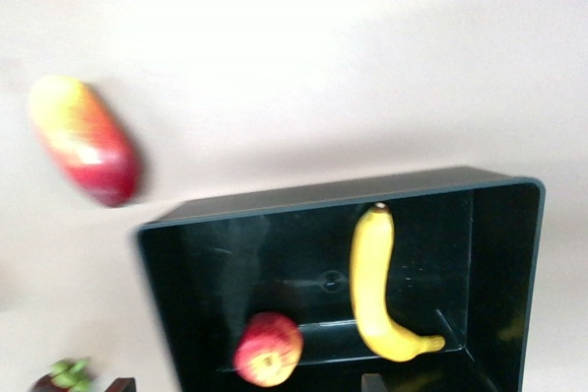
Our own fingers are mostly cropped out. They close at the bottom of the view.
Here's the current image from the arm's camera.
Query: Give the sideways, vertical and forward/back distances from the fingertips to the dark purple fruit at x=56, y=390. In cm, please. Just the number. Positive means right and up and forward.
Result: [-24.5, -13.6, 26.5]
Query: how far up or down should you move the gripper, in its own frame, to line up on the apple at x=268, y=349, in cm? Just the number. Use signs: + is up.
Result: -7.0
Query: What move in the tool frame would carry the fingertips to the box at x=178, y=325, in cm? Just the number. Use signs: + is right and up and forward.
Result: [-8.7, -4.1, 21.3]
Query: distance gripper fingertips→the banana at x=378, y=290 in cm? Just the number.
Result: 25.7
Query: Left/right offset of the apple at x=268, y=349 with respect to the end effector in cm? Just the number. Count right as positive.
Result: 0.2
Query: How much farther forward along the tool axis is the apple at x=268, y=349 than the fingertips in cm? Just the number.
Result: 22.4
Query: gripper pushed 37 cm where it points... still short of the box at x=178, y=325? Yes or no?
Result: no
